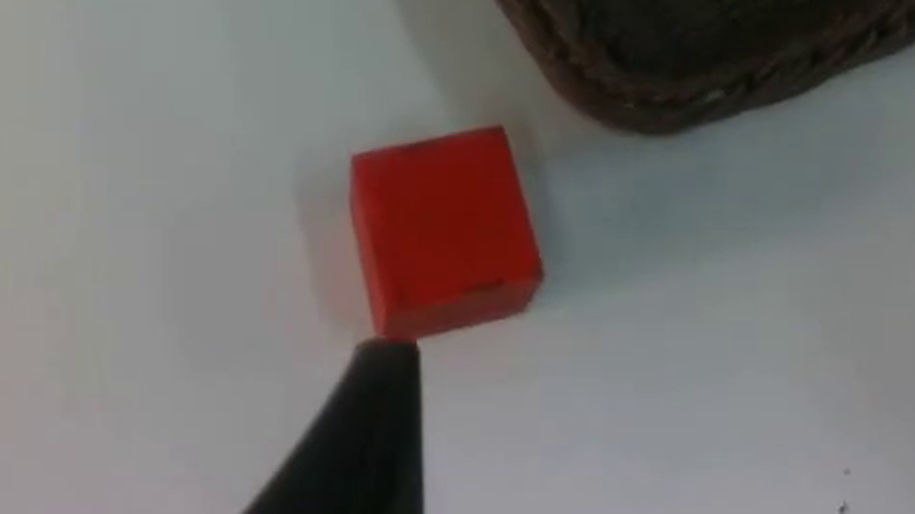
**Question:** Set the gripper width for the red cube: how wide is it in centimeters? Answer in JSON.
**Answer:** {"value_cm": 5.1}

